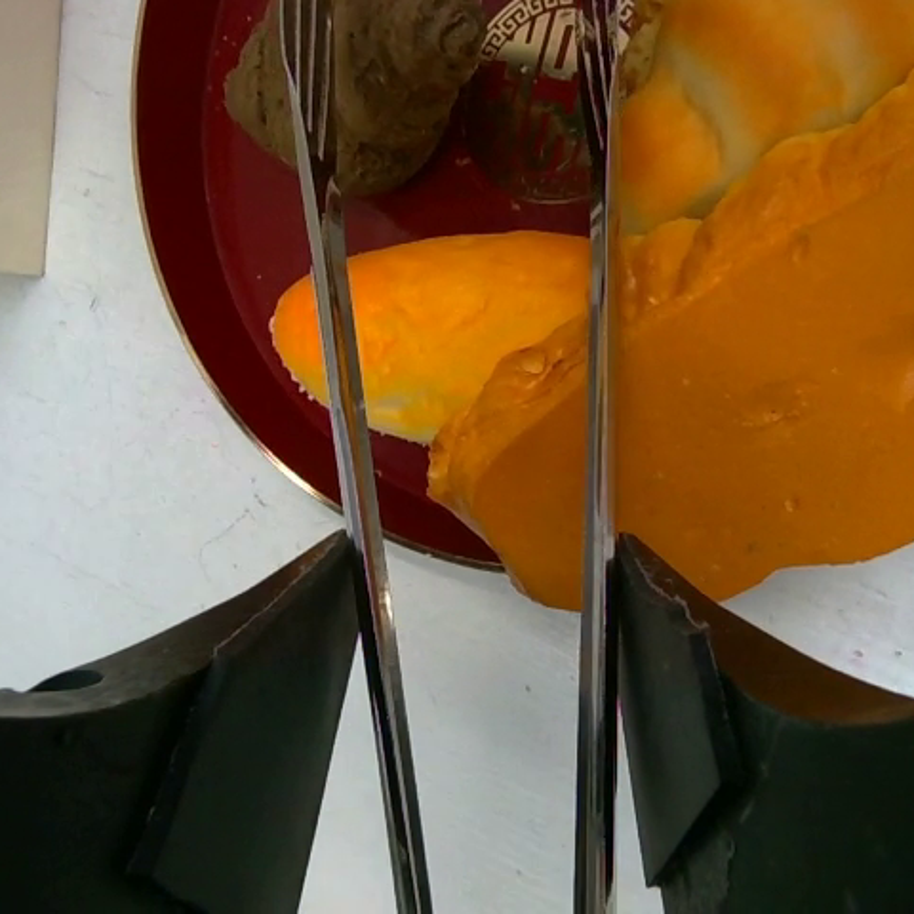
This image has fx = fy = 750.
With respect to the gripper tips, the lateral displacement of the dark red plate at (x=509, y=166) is 0.1 inches to the right.
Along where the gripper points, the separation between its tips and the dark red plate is 5.8 inches.
